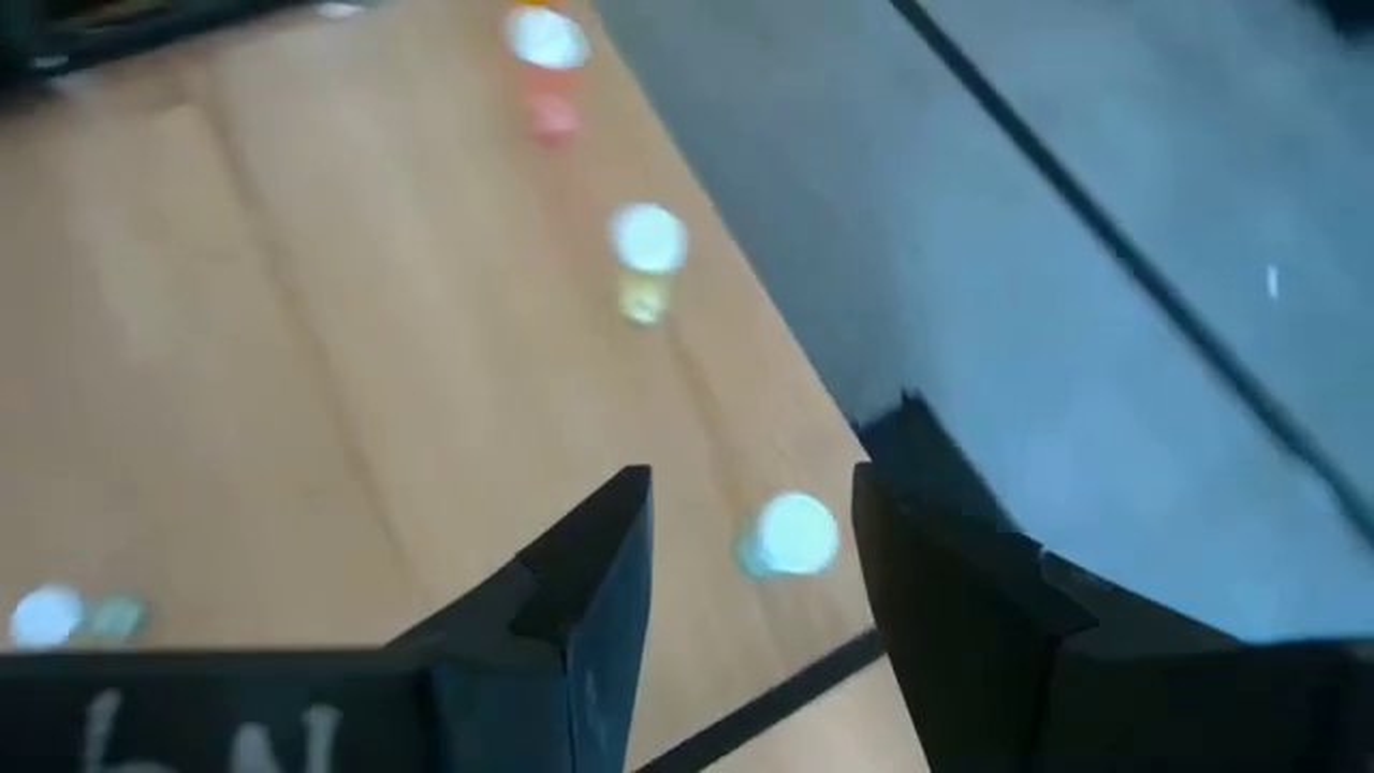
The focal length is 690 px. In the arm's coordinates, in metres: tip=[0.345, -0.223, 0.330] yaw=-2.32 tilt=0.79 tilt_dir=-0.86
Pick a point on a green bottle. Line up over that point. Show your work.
Green bottle: pixel (788, 535)
Where the gripper would land: (662, 611)
Gap right in the picture ≈ 0.039 m
Gap up in the picture ≈ 0.020 m
Picture right, in the arm's axes = (cos(yaw), sin(yaw)) = (cos(-2.32), sin(-2.32)) = (-0.681, -0.732)
Picture up, in the arm's axes = (-sin(yaw), cos(yaw)) = (0.732, -0.681)
Move = gap right × picture right + gap up × picture up = 0.039 × (-0.681, -0.732) + 0.020 × (0.732, -0.681) = (-0.012, -0.042) m
Target = tip + move = (0.345, -0.223) + (-0.012, -0.042) = (0.333, -0.265) m
Length of the move = √((-0.012)² + (-0.042)²) = 0.044 m
Lined up already (within 0.02 m)? 0.044 ≥ 0.02, so no
